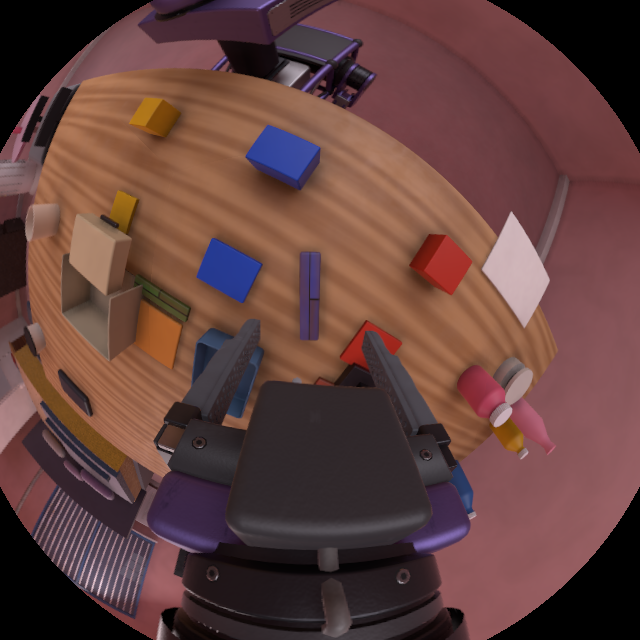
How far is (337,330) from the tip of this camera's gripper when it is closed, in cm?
16.5

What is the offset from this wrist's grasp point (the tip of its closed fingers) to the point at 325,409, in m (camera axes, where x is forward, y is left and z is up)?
(-0.127, -0.007, -0.007)

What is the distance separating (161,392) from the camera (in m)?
0.379

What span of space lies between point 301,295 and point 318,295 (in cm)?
2.3

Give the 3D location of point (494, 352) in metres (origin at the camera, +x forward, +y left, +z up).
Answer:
(0.359, -0.376, -0.070)

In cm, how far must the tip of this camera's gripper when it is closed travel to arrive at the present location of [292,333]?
16.6

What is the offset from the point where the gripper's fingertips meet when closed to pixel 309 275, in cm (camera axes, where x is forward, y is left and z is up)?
(11.9, 0.8, 7.1)

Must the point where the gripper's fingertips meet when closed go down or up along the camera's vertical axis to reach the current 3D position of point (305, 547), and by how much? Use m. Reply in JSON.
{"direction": "down", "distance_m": 0.025}

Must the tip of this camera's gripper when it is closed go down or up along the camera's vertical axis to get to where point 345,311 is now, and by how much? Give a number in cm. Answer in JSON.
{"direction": "up", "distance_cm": 2.4}

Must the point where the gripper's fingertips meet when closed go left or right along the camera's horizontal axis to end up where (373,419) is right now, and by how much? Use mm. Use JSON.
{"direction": "right", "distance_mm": 17}

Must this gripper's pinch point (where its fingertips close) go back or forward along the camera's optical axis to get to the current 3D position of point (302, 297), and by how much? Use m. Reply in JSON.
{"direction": "forward", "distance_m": 0.131}

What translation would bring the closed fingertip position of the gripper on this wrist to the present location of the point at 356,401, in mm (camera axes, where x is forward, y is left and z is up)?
(-123, -14, -6)

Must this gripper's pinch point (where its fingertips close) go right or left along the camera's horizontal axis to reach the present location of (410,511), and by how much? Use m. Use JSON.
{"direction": "right", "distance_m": 0.019}

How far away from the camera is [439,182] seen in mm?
245

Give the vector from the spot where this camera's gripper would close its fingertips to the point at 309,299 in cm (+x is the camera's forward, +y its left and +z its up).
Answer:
(13.2, 0.9, 4.0)

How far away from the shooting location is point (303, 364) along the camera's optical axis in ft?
1.152

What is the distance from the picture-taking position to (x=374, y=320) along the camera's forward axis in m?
0.325

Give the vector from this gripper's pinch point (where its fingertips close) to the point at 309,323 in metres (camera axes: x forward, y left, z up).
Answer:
(0.145, 0.009, 0.006)

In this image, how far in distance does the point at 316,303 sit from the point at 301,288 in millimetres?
30

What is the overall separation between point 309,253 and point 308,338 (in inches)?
4.87
